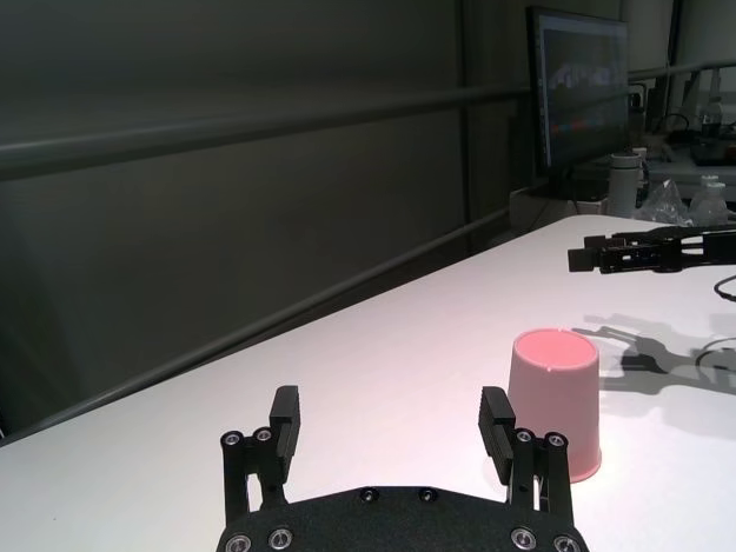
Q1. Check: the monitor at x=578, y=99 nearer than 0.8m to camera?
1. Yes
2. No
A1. 2.

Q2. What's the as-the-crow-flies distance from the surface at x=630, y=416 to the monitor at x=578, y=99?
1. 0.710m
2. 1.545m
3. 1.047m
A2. 3.

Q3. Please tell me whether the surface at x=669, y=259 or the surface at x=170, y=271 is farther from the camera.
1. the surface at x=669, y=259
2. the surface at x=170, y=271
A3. 2.

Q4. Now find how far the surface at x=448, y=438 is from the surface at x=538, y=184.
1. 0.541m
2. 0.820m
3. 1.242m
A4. 3.

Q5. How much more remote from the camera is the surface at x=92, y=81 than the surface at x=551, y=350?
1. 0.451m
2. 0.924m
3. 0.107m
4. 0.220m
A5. 1.

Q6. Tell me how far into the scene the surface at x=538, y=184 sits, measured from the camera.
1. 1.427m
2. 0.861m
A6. 1.

